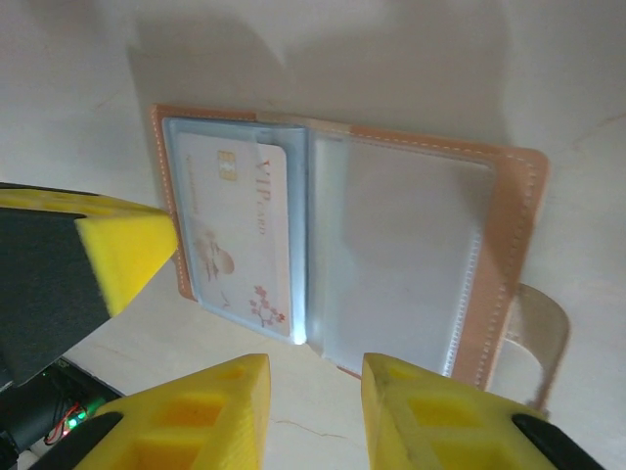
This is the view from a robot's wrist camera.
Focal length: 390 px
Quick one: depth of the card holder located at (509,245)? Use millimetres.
About 117 mm

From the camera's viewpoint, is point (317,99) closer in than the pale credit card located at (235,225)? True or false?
True

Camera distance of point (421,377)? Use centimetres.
About 7.7 cm

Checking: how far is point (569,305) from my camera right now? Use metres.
About 0.114 m

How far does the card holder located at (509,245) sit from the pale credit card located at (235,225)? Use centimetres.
About 10.0 cm

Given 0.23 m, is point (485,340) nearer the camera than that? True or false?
True

